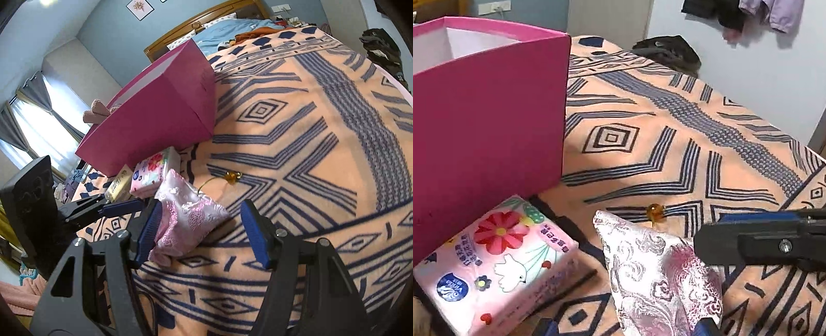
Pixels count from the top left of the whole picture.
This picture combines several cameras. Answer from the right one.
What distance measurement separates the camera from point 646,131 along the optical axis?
290 millimetres

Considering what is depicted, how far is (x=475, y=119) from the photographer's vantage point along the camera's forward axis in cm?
13.5

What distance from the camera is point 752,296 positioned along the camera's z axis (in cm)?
15.1

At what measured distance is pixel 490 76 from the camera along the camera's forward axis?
5.10 inches

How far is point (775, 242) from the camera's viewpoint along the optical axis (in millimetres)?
96

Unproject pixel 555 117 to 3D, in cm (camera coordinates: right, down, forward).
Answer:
(-3.9, -3.3, 17.8)

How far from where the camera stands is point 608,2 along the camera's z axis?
6.140 ft

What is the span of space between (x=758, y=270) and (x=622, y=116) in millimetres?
204

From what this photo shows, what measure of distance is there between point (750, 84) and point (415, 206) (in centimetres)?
153.6

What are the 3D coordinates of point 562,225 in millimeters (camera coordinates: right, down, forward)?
(-36, 35, 179)

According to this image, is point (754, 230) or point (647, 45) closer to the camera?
point (754, 230)

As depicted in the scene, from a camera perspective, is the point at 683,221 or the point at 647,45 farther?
the point at 647,45

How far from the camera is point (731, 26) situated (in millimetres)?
1253

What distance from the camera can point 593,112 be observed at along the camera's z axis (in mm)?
308

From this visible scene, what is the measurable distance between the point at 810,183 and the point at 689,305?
0.258 metres

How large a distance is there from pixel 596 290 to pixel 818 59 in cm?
141.0

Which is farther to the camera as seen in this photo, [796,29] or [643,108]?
[796,29]
